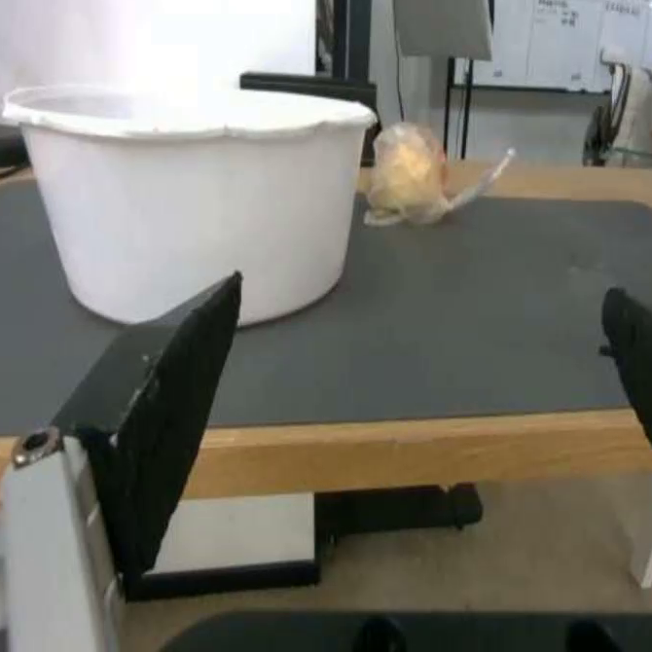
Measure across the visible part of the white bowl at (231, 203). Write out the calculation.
Physical size ~ 18.4 cm
Edges: (41, 199), (353, 206)
Size in pixels = sqrt((353 - 41)**2 + (206 - 199)**2) = 312 px
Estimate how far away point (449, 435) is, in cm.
24.0
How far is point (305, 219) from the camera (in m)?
0.290
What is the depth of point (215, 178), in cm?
24.7
